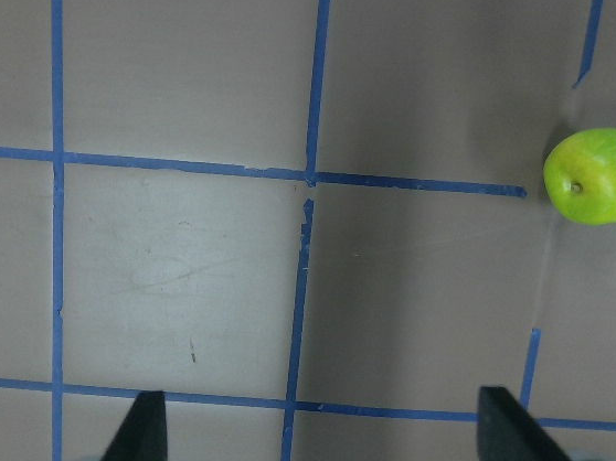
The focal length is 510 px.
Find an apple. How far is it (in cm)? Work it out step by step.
Pixel: (586, 169)
Opposite edges: (586, 130), (586, 223)
Size in pixels = 223 - 130 = 93 px
Physical size: about 7.9 cm
Distance = focal length * physical size / size in pixels = 510 * 7.9 / 93 = 43.3 cm
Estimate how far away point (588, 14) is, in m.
0.457
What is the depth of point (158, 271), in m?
0.503
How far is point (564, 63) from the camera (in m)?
0.465
